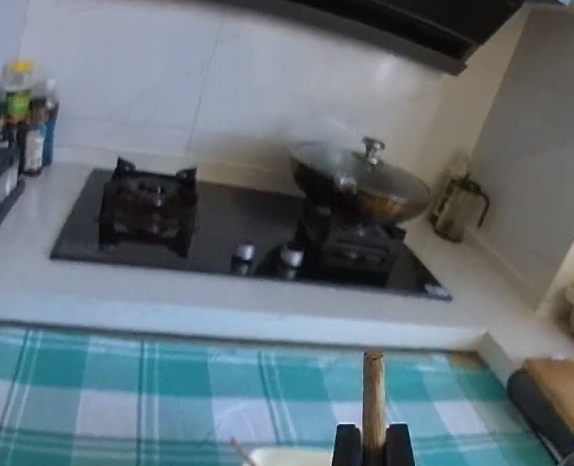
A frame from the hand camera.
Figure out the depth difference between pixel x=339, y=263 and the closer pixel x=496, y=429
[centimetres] 26.5 cm, approximately.
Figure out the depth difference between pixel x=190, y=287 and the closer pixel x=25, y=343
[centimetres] 13.2 cm, approximately.
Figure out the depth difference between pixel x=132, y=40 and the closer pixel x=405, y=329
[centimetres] 22.8 cm, approximately.
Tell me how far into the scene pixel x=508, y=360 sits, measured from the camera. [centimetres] It's about 74.3 cm away.
